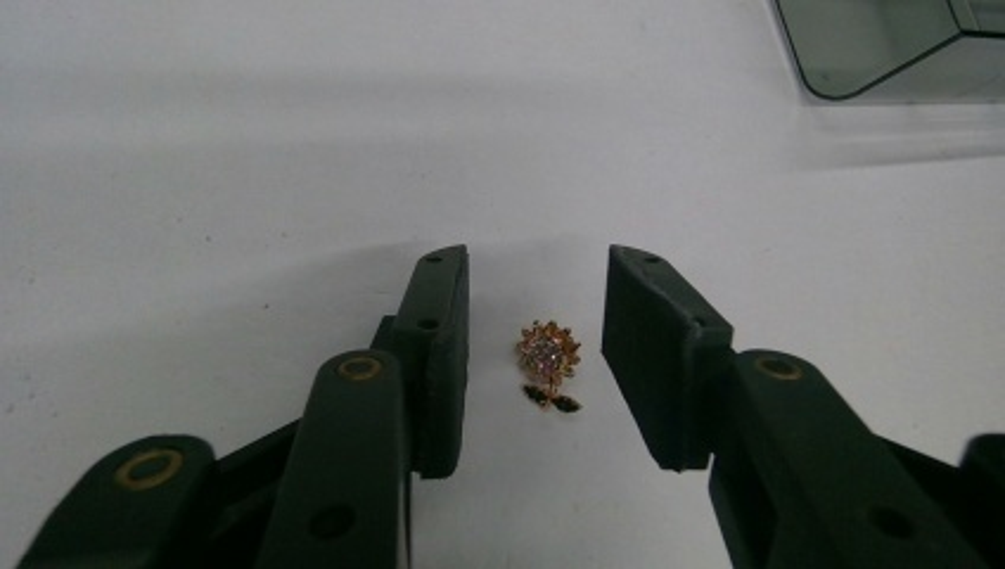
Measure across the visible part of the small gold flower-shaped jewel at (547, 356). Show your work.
Physical size ≈ 2.0 cm
Edge pixels: (547, 323), (547, 406)
Size in pixels = 406 - 323 = 83 px
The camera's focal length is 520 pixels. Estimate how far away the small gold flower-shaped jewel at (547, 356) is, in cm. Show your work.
Depth = focal length · physical size / size in pixels = 520 · 2.0 / 83 = 12.5 cm
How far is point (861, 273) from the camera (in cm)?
17.2
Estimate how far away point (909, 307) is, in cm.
17.7
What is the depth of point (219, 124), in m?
0.111
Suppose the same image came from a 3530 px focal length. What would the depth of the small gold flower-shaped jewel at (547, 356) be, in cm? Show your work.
Depth = focal length · physical size / size in pixels = 3530 · 2.0 / 83 = 85.1 cm
